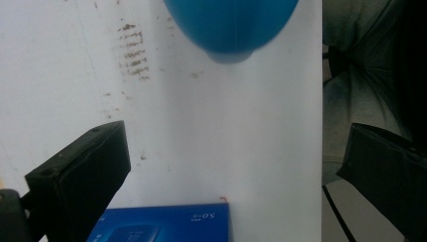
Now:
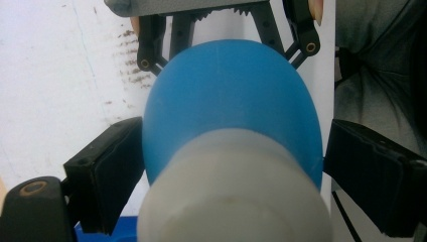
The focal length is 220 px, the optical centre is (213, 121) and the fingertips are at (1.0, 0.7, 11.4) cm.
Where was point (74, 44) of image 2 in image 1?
[74, 38]
